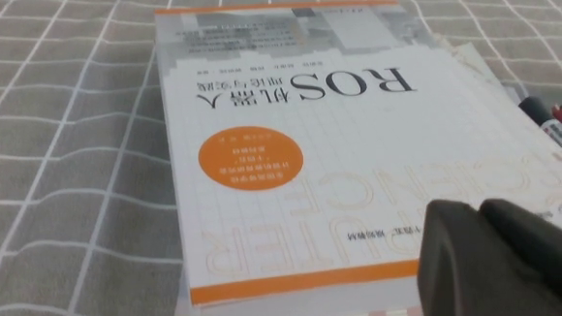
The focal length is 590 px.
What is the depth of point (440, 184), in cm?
27.7
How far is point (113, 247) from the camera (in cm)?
30.4
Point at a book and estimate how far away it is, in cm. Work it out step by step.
Position in the image: (322, 119)
Edges: (174, 178), (540, 131)
Apparent span = sqrt((540 - 174)**2 + (178 - 131)**2) = 369 px
True span ~ 19.6 cm
Depth = focal length * true span / apparent span = 590 * 19.6 / 369 = 31.3 cm
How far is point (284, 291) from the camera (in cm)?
22.6
